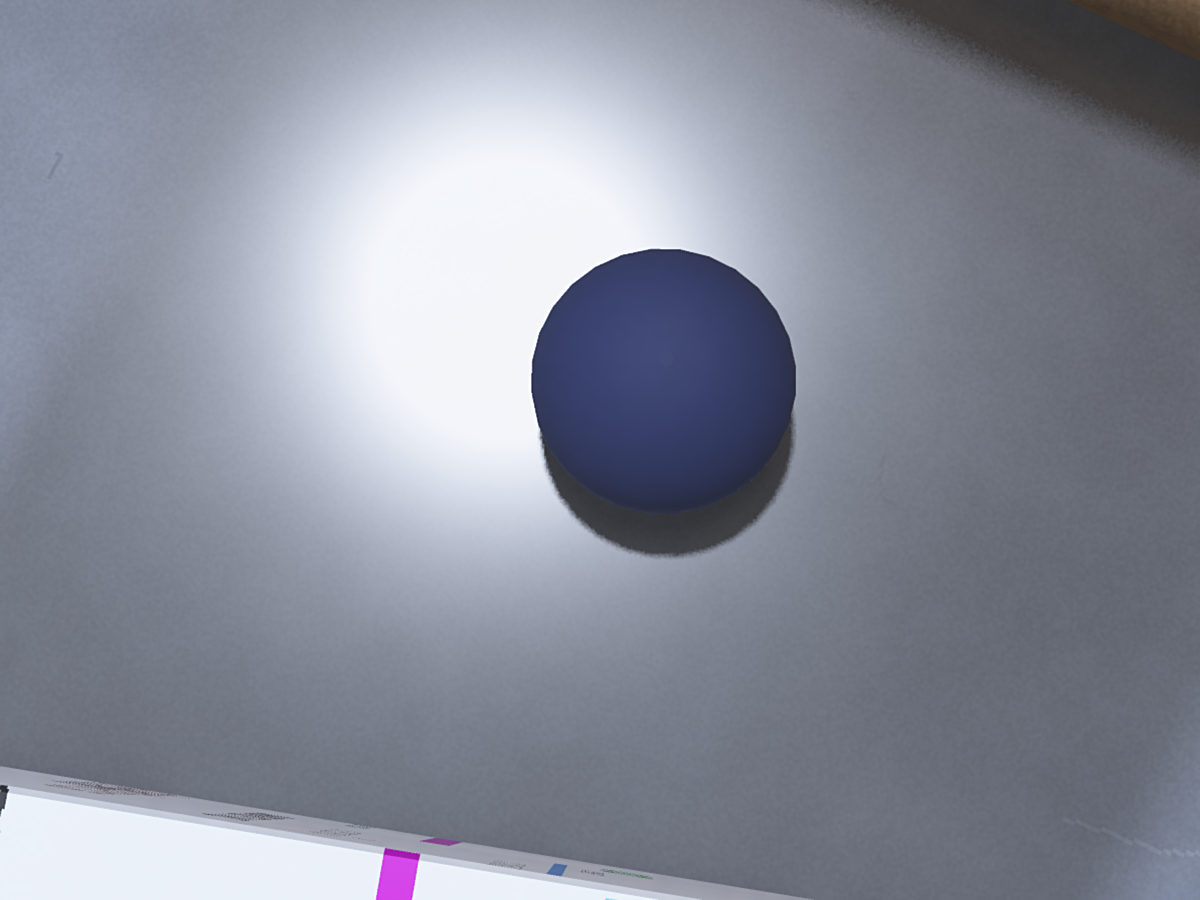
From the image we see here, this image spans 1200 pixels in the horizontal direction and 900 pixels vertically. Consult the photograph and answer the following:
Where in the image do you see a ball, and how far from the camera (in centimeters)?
[663, 381], 37.0 centimeters

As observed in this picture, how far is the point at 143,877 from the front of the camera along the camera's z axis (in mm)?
304

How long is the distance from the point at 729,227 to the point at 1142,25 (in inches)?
2.89

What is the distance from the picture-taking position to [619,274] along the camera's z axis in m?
0.379

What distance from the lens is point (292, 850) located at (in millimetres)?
305

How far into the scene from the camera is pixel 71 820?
305 mm

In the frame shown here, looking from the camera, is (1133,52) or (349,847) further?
(1133,52)

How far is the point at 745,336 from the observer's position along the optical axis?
375mm

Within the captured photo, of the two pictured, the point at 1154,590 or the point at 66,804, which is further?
the point at 1154,590

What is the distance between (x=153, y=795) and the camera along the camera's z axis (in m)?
0.375

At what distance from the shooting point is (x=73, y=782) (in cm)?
37.4

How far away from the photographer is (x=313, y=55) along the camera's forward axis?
0.417m

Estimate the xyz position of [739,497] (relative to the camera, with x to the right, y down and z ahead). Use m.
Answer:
(0.022, 0.007, 0.408)

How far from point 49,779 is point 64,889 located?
67 mm

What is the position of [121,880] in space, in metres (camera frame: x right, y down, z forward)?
(-0.056, 0.050, 0.304)

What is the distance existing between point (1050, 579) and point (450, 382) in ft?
0.325

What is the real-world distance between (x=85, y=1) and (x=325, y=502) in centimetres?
9.0

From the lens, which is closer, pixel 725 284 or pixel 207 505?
pixel 725 284
